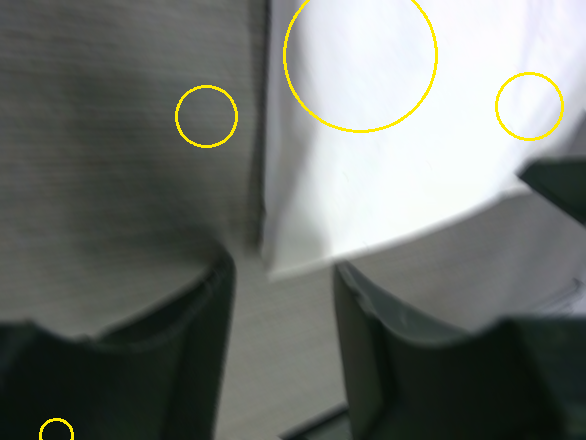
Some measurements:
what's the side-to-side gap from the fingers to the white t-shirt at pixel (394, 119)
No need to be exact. 2 inches to the right
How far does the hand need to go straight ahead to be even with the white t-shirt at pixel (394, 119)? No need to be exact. about 2 inches
